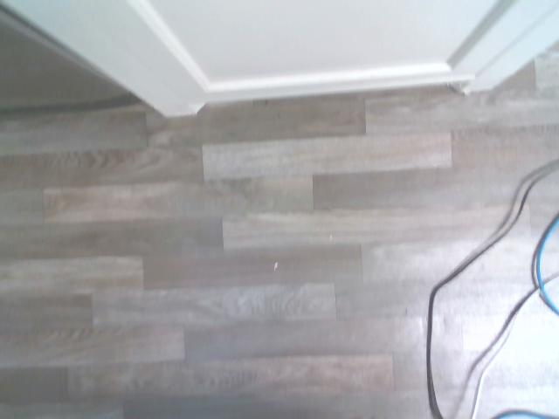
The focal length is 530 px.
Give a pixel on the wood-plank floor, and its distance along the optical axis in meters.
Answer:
[263, 287], 0.909 meters

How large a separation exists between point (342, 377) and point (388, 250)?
228mm

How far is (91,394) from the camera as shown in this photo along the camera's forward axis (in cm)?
93.2

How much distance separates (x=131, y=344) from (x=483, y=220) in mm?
635

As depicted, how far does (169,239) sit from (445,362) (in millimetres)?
512

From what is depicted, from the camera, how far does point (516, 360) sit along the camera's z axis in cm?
88.4

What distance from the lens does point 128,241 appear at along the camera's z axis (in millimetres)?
923

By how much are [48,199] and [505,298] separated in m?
0.794

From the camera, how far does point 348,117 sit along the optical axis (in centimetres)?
89.6

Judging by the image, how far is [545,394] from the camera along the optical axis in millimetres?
882

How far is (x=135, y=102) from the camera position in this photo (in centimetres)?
91.8

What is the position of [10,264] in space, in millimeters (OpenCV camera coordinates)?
(-474, 104, 937)

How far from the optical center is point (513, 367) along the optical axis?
0.884 metres

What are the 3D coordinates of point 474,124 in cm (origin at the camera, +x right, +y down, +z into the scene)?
(32.2, -13.4, 88.5)

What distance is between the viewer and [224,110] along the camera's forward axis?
0.909 meters
